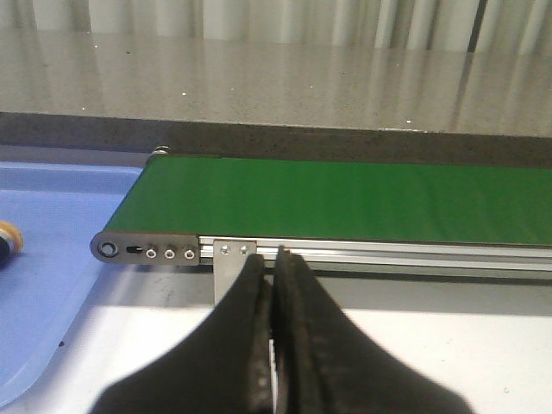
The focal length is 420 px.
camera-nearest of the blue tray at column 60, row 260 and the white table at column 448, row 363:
the white table
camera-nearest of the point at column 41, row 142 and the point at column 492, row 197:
the point at column 492, row 197
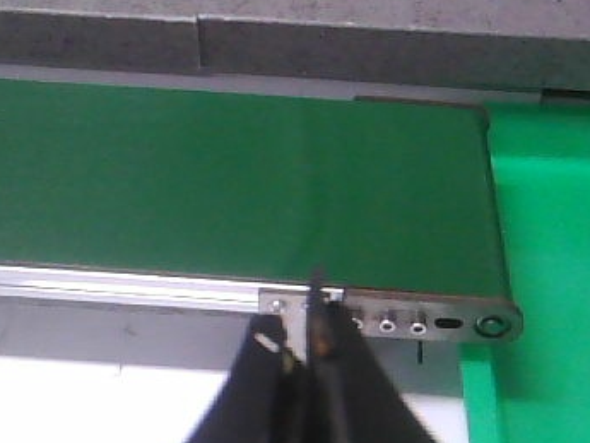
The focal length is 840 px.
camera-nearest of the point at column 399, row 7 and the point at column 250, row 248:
the point at column 250, row 248
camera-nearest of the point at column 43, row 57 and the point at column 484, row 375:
the point at column 484, row 375
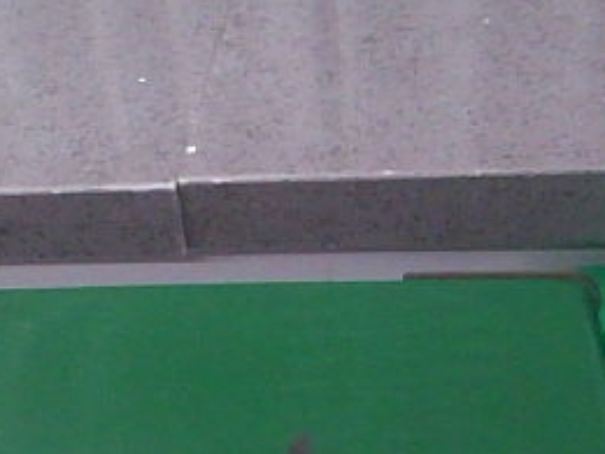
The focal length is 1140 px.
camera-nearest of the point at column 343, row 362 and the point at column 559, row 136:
the point at column 343, row 362
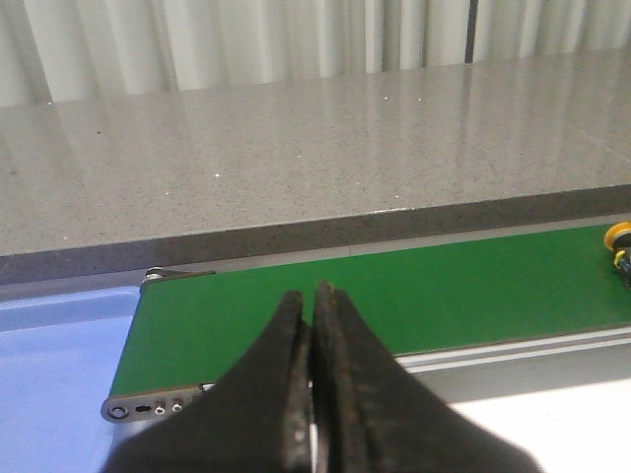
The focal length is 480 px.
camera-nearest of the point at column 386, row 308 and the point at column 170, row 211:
the point at column 386, row 308
